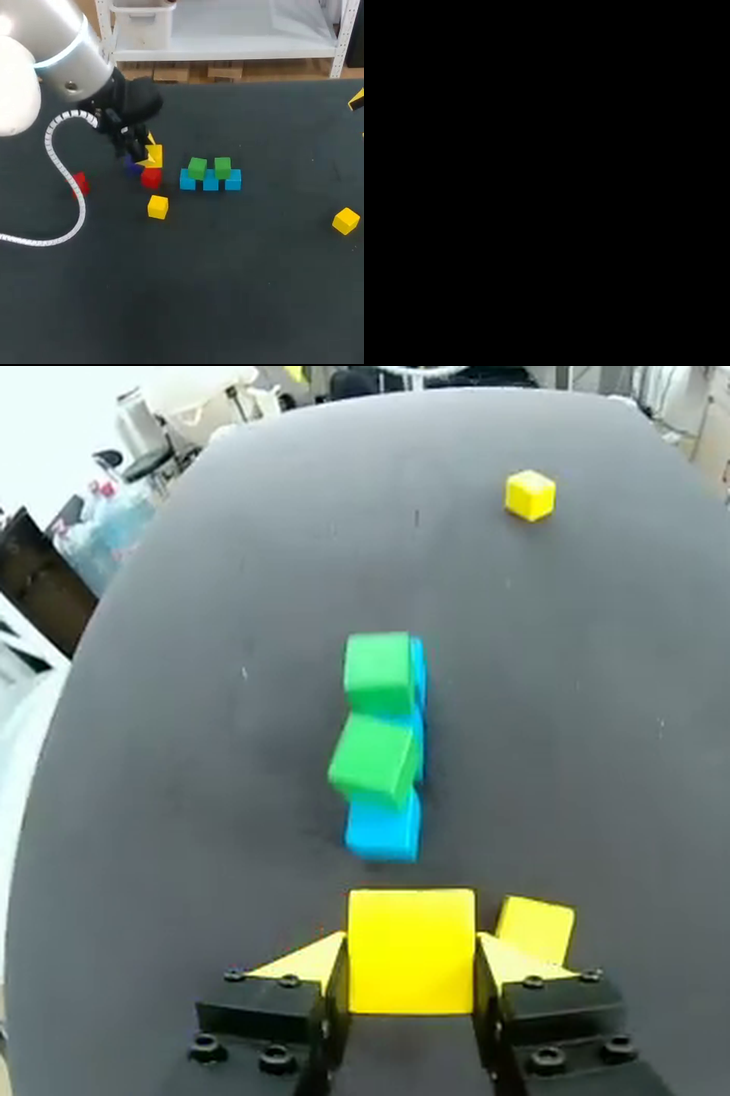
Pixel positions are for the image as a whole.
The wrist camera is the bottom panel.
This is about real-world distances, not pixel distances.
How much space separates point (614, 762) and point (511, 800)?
0.066 meters

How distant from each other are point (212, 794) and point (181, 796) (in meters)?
0.025

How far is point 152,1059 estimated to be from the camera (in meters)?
0.188

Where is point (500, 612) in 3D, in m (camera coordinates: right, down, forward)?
(0.091, -0.083, 0.282)

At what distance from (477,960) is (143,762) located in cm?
27.2

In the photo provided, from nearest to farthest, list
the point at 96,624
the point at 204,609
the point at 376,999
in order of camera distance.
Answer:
1. the point at 376,999
2. the point at 204,609
3. the point at 96,624

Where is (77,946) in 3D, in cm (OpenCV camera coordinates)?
(-21.0, 14.3, 23.3)

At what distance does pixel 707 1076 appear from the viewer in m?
0.118

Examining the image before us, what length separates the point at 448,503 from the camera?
355 millimetres

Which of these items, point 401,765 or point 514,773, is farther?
point 514,773

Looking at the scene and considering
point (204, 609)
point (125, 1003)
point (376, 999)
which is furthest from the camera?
point (204, 609)

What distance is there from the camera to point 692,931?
16.2 centimetres

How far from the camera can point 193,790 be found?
10.53 inches

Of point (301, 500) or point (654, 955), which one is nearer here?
point (654, 955)

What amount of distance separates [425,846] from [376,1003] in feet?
0.434

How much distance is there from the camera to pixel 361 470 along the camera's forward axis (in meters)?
0.415

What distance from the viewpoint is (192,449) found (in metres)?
1.705

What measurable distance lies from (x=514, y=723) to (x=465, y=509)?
22.0 cm

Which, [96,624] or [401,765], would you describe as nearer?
[401,765]

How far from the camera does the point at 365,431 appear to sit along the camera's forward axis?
0.473 m

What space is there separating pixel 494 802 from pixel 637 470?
16.61 inches

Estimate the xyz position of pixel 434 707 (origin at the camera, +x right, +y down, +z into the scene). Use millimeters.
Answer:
(41, -14, 257)

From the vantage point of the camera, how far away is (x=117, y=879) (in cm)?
25.0
